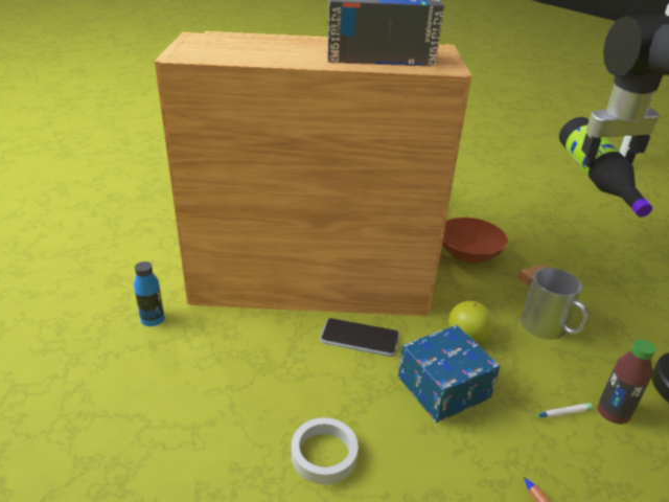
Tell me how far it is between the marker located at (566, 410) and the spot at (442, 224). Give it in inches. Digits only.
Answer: 14.5
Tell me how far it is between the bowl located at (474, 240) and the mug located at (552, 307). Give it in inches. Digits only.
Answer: 13.2
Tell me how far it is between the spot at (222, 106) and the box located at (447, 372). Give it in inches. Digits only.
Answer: 21.6
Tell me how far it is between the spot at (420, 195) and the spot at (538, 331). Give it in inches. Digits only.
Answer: 14.2
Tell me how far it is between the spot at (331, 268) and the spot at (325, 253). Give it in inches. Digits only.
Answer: 1.4
